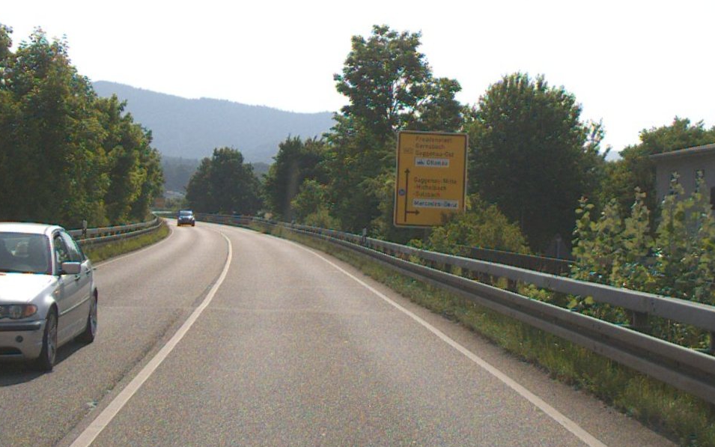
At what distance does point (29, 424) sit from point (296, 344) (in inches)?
244

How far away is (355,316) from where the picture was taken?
1951cm

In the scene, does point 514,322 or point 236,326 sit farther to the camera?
point 236,326

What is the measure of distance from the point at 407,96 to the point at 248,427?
48.4 meters

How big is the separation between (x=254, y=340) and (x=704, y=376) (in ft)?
26.2

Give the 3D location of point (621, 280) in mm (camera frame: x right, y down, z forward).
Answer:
(2670, 547, 12282)

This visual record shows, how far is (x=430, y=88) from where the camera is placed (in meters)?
60.5

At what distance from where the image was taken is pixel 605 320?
11.2m

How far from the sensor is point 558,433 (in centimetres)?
885

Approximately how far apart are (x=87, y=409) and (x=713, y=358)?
4.88 meters

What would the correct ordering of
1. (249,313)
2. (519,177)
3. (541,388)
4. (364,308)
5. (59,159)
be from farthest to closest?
(519,177)
(59,159)
(364,308)
(249,313)
(541,388)

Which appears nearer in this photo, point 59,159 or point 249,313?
point 249,313

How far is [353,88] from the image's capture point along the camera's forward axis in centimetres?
5833

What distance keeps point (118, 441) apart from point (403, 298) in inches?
648

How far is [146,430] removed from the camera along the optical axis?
28.4 feet

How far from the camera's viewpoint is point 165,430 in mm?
8744

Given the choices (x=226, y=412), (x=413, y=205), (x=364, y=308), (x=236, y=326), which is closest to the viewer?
(x=226, y=412)

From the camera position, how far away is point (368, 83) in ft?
186

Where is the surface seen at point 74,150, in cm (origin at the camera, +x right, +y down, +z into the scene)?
(-859, -210, 3643)

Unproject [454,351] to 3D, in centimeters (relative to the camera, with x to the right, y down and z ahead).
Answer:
(115, 145, 1440)

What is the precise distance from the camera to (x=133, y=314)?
1896cm

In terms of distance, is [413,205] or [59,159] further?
[413,205]

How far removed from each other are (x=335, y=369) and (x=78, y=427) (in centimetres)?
408
